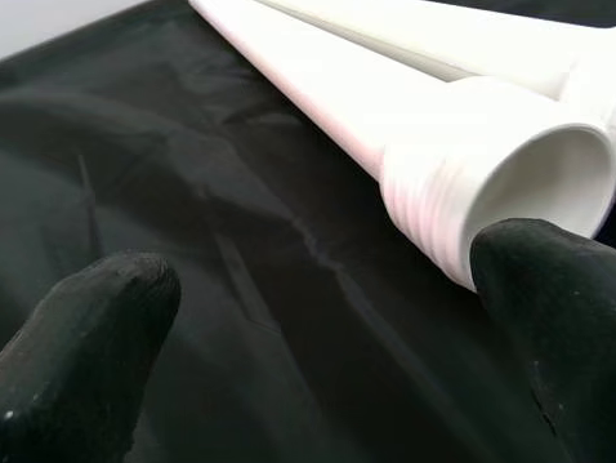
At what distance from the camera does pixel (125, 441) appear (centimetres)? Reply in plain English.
From where the picture was taken, pixel (125, 441) is about 7.6 centimetres away.

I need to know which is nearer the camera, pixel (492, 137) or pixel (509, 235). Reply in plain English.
When pixel (492, 137) and pixel (509, 235) are compared by distance to the camera, the closer is pixel (509, 235).

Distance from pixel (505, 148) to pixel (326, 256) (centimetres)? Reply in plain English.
The actual distance between pixel (326, 256) and pixel (505, 148) is close to 8.9 centimetres.

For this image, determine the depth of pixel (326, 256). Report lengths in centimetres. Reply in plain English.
Seen from the camera, pixel (326, 256) lies at a depth of 20.2 centimetres.

